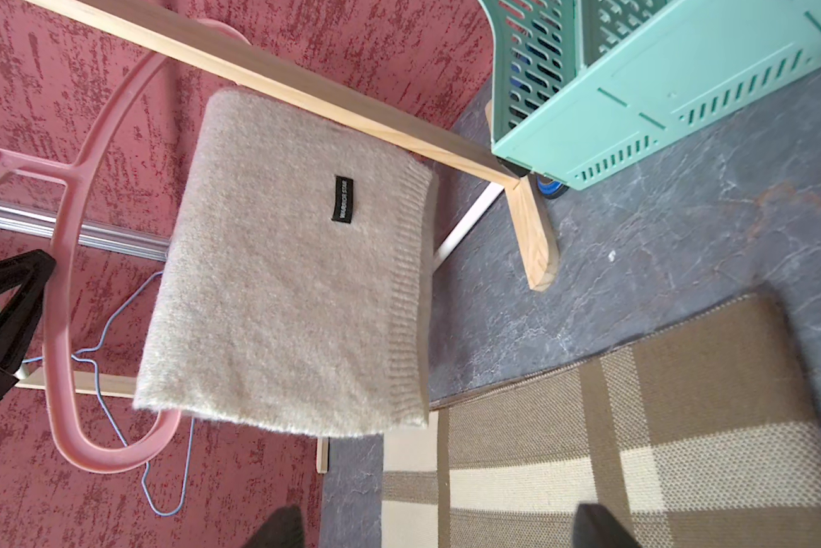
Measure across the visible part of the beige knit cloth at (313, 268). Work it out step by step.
Physical size ~ 24.9 cm
Edges: (170, 245), (430, 287)
Size in the image = sqrt((430 - 170)**2 + (287 - 245)**2) = 263 px
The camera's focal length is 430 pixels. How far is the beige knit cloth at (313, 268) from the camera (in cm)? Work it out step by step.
Distance = focal length * physical size / size in the image = 430 * 24.9 / 263 = 40.7 cm
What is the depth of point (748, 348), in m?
0.206
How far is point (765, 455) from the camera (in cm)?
19.1
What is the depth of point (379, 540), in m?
0.536
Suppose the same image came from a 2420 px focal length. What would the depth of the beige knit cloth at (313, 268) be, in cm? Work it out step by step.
Distance = focal length * physical size / size in the image = 2420 * 24.9 / 263 = 229.1 cm
